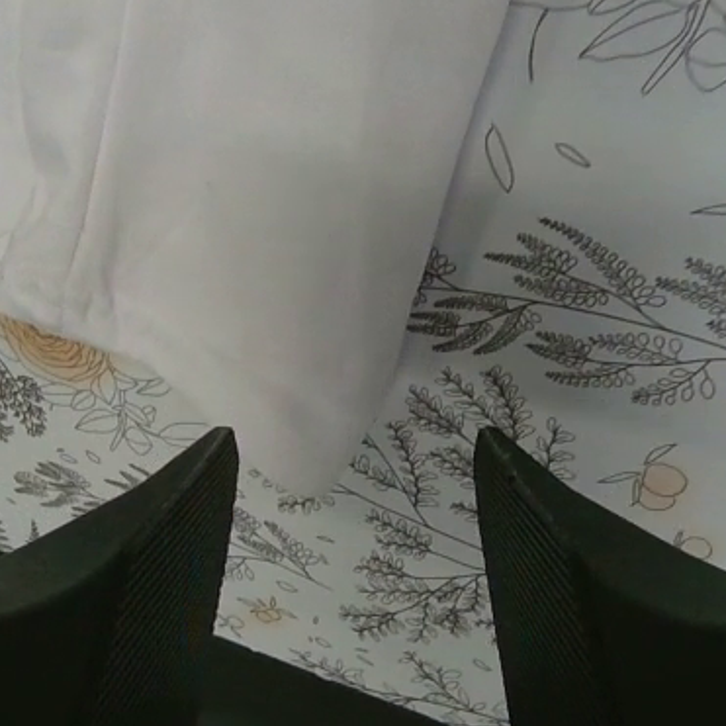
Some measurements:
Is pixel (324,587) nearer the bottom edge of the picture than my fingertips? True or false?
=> True.
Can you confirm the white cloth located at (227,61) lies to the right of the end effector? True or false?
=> False.
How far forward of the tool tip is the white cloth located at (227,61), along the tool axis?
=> Around 2.5in.
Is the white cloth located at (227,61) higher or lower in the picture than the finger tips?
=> Higher.
